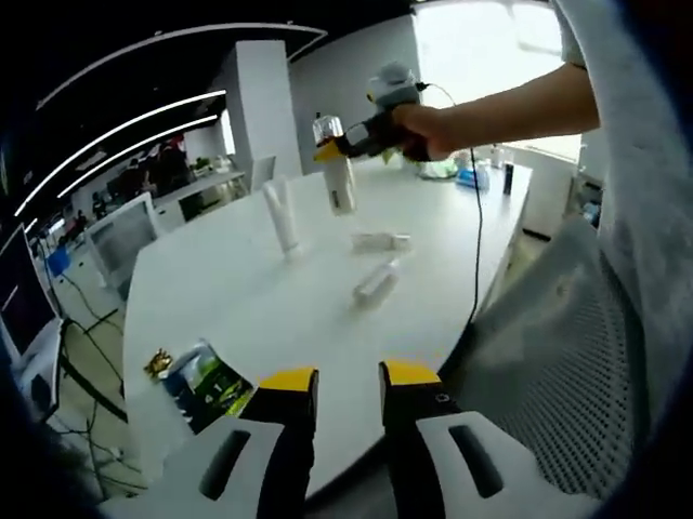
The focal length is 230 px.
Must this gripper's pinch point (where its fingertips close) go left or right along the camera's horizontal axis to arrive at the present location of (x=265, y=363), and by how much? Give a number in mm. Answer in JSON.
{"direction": "left", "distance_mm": 115}

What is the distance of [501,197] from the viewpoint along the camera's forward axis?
74.6cm

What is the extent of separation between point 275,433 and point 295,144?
334.4 centimetres

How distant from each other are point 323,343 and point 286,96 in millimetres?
3278

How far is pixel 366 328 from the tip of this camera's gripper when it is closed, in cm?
20.6

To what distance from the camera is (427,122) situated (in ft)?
0.78

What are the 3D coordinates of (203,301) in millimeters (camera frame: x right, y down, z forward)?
(-311, 89, 406)

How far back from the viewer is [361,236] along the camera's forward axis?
500 millimetres

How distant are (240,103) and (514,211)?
9.874 ft

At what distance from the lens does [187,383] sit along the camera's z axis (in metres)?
0.24

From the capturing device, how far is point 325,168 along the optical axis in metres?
0.34

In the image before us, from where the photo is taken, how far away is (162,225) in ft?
5.53

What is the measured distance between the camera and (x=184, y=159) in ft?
9.90

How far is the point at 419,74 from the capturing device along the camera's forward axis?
6.316ft

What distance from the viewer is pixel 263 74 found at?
209.5 centimetres

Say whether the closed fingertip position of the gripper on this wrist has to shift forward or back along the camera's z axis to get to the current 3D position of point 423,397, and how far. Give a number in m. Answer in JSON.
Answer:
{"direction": "back", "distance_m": 0.051}

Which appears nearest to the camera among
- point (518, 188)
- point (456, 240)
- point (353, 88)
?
point (456, 240)

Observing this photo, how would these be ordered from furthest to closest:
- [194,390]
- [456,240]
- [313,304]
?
[456,240]
[313,304]
[194,390]

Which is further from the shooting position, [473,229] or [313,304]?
[473,229]

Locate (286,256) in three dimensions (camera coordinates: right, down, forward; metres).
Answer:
(-0.142, -0.005, 0.497)

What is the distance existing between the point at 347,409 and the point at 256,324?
8.11 inches

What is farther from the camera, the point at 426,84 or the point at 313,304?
the point at 313,304

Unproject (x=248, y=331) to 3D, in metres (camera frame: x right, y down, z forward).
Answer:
(-0.166, 0.118, 0.334)

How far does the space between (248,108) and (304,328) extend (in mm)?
2957

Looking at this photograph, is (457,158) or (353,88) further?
(353,88)

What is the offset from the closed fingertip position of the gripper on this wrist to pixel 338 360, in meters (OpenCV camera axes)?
(-0.014, 0.083, 0.156)

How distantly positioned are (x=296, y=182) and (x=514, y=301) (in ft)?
3.93
